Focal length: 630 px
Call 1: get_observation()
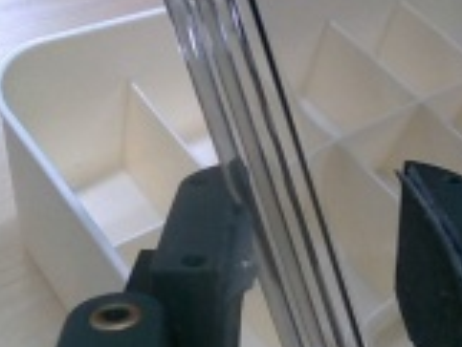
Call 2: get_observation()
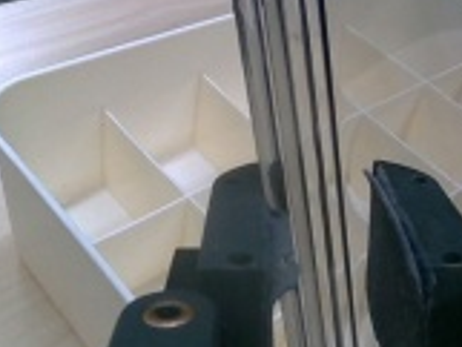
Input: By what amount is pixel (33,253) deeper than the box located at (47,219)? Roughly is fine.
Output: 0.03 m
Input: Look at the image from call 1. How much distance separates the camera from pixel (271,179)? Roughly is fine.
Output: 0.09 m
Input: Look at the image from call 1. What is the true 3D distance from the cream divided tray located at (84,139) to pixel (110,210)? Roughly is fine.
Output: 0.03 m
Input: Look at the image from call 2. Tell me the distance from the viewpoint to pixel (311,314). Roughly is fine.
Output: 0.09 m
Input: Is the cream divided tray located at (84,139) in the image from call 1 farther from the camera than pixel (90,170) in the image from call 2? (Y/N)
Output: N
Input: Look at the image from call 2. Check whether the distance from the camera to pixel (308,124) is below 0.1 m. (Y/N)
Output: Y
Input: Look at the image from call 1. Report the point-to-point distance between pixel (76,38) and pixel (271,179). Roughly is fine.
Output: 0.15 m
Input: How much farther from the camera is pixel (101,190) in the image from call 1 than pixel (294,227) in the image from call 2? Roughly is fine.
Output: 0.18 m
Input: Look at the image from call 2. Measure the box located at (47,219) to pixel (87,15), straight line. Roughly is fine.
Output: 0.24 m
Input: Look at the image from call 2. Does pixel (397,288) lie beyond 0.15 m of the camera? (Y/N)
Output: N
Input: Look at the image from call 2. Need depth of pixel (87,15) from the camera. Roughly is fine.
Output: 0.43 m
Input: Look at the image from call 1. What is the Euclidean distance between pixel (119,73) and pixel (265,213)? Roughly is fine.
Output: 0.17 m
